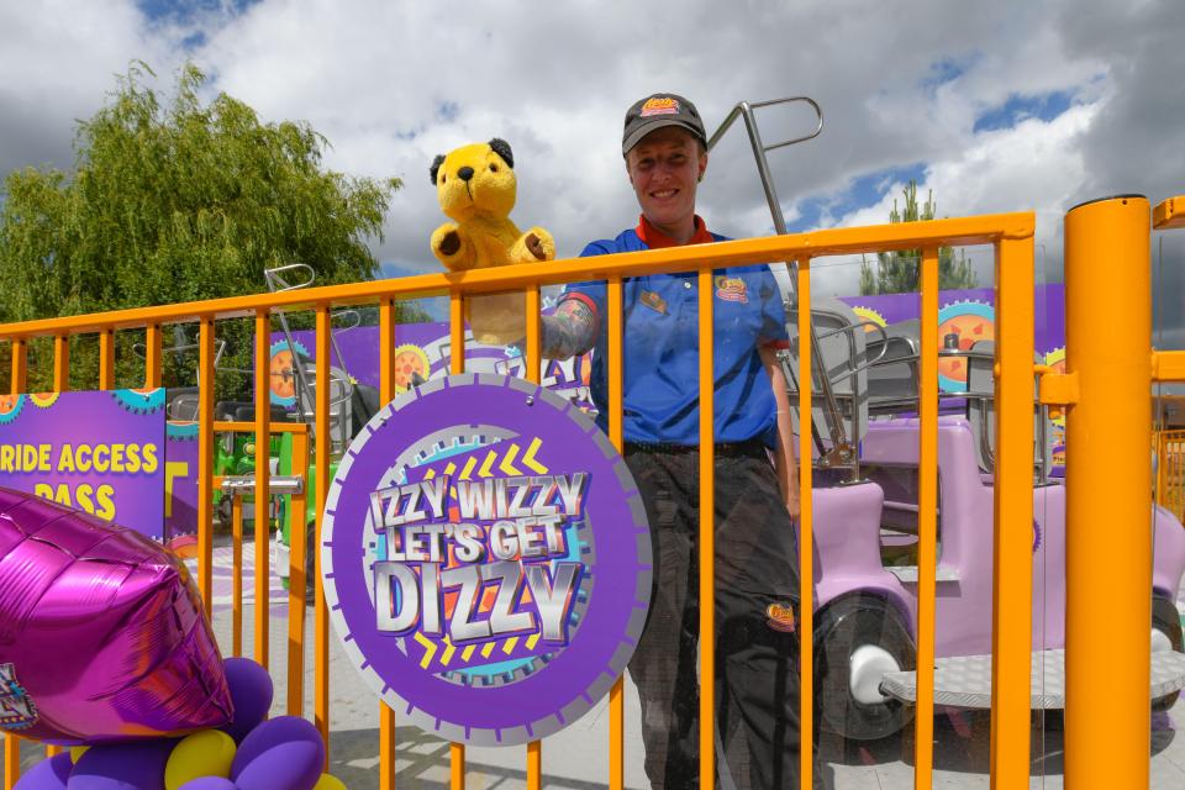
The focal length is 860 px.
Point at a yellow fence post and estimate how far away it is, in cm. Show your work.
Position in the image: (324, 495)
Opposite edges: (324, 306), (327, 769)
Apparent span = √((327 − 324)² + (769 − 306)²) = 463 px
Actual span ≈ 98.6 cm
Depth = focal length × actual span / apparent span = 860 × 98.6 / 463 = 183.1 cm
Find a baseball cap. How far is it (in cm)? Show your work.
Position in the image: (659, 119)
Opposite edges: (626, 125), (699, 111)
Apparent span = √((699 − 626)² + (125 − 111)²) = 74 px
Actual span ≈ 16.0 cm
Depth = focal length × actual span / apparent span = 860 × 16.0 / 74 = 185.9 cm
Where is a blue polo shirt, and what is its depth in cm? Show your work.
Position in the image: (678, 346)
Opposite edges: (616, 240), (767, 444)
Apparent span = √((767 − 616)² + (444 − 240)²) = 254 px
Actual span ≈ 47.8 cm
Depth = focal length × actual span / apparent span = 860 × 47.8 / 254 = 161.8 cm
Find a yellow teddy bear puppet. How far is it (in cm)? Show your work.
Position in the image: (484, 231)
Opposite edges: (472, 145), (504, 345)
Apparent span = √((504 − 472)² + (345 − 145)²) = 203 px
Actual span ≈ 39.4 cm
Depth = focal length × actual span / apparent span = 860 × 39.4 / 203 = 166.9 cm
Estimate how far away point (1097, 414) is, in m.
1.379
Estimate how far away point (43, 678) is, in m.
1.572
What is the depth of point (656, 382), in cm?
163.6
